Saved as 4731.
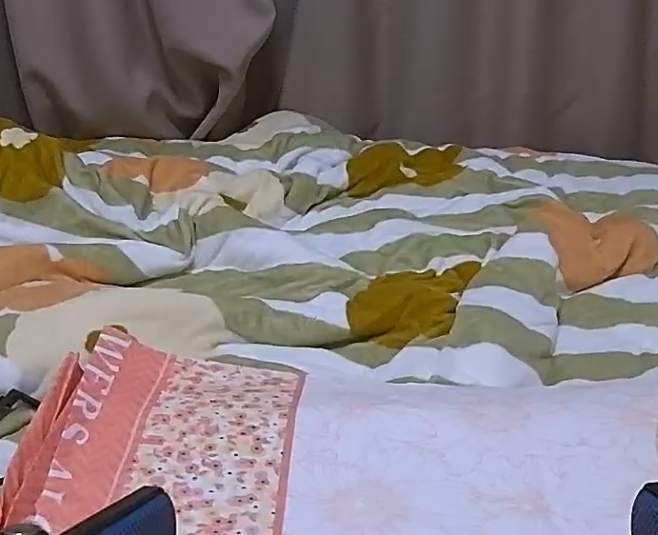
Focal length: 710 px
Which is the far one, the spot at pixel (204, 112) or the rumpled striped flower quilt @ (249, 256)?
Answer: the spot at pixel (204, 112)
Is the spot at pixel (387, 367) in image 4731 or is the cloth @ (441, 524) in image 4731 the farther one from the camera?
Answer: the spot at pixel (387, 367) in image 4731
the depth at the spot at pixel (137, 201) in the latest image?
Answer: 114.6cm
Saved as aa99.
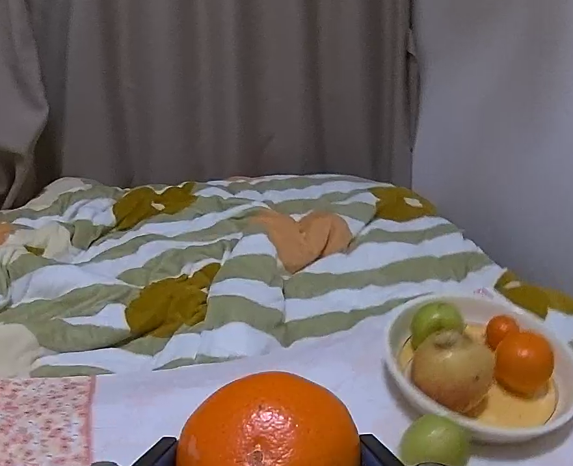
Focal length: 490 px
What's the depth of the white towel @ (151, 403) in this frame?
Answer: 38.7cm
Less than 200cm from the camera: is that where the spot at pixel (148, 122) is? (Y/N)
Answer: Y
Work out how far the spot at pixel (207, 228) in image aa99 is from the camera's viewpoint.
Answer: 110.6cm
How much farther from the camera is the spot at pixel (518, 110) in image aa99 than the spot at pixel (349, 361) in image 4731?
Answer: 20.4cm
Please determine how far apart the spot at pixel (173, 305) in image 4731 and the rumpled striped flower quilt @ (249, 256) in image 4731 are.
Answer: 17.7cm
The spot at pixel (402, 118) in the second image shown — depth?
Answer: 151.0cm
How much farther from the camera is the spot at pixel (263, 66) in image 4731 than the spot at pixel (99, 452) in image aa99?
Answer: 116.8cm
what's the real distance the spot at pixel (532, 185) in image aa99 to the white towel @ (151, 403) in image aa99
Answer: 102.3cm
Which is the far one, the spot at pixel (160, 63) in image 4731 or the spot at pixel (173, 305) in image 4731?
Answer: the spot at pixel (160, 63) in image 4731
